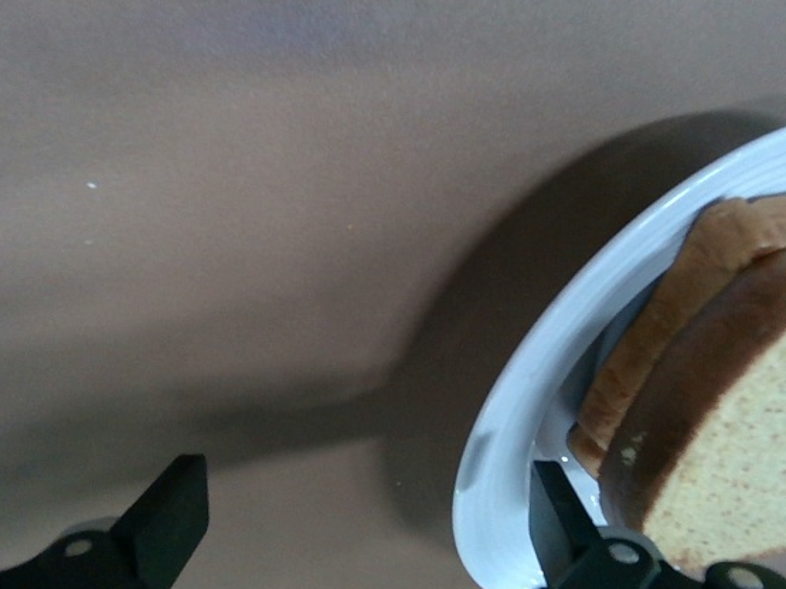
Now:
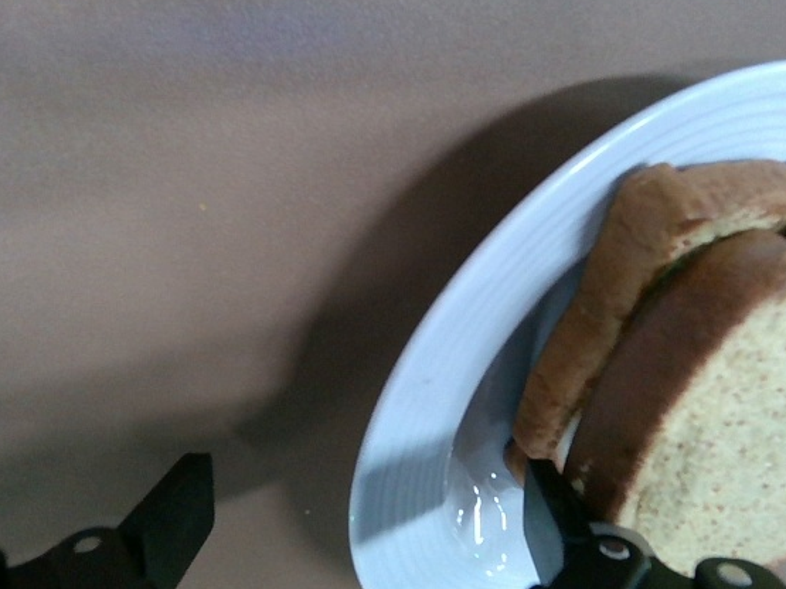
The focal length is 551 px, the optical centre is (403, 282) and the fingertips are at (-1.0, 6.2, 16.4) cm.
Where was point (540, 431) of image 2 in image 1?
[607, 417]
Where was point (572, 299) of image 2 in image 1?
[647, 306]
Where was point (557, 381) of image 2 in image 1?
[627, 376]
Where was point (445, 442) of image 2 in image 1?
[530, 427]
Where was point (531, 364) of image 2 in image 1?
[598, 364]
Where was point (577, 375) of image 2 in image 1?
[646, 370]
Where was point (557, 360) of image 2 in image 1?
[627, 358]
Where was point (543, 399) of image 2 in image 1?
[612, 391]
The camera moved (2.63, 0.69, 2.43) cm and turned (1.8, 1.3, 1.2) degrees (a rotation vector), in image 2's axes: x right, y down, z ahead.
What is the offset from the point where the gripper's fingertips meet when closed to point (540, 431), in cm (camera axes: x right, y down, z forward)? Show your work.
In image 1: (607, 417)
Lens distortion: small
Without the rotation = (607, 417) rotated by (-1.8, -1.3, -1.2) degrees = (597, 430)
Parallax in x = 597 - 540 = 57 px
Pixels from centre = 597 - 403 = 194 px
Depth = (focal length · move right - pixels from centre · move ahead) / parallax = (551 · 2.63 - 194 · 2.43) / 57 = (1449.13 - 471.42) / 57 = 977.71 / 57 = 17.2 cm
Right of the camera = (x - centre x) · depth / focal length = (540 - 403) · 17.2 / 551 = 4.3 cm
Down from the camera = (y - centre y) · depth / focal length = (431 - 282) · 17.2 / 551 = 4.7 cm
From the fingertips = (right, down, depth) - fingertips = (4.3, 4.7, 17.2) - (-1.0, 6.2, 16.4) = (5.3, -1.5, 0.8) cm
Would closing now pinch that exact spot? no
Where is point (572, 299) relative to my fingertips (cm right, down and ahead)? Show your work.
In image 1: (647, 306)
Lens distortion: small
Without the rotation = (647, 306) rotated by (-1.8, -1.3, -1.2) degrees = (633, 318)
Parallax in x = 633 - 572 = 61 px
Pixels from centre = 633 - 403 = 230 px
Depth = (focal length · move right - pixels from centre · move ahead) / parallax = (551 · 2.63 - 230 · 2.43) / 61 = (1449.13 - 558.9) / 61 = 890.23 / 61 = 14.6 cm
Right of the camera = (x - centre x) · depth / focal length = (572 - 403) · 14.6 / 551 = 4.5 cm
Down from the camera = (y - centre y) · depth / focal length = (299 - 282) · 14.6 / 551 = 0.5 cm
From the fingertips = (right, down, depth) - fingertips = (4.5, 0.5, 14.6) - (-1.0, 6.2, 16.4) = (5.5, -5.7, -1.8) cm
Would closing now pinch that exact spot? no
